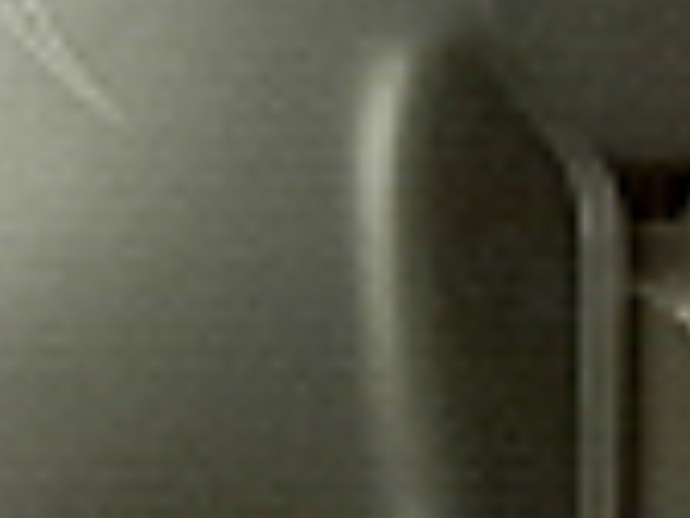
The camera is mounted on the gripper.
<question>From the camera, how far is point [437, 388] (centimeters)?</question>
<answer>It's roughly 25.2 centimeters from the lens.</answer>
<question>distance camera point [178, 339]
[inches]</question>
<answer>Its depth is about 9.5 inches.</answer>
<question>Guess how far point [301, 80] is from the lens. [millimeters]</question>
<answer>Estimated at 254 millimeters.</answer>
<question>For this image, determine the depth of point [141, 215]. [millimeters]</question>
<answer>Roughly 240 millimeters.</answer>
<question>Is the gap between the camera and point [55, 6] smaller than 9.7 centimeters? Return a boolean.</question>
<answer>False</answer>
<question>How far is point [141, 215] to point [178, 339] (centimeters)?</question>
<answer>My estimate is 2.8 centimeters.</answer>
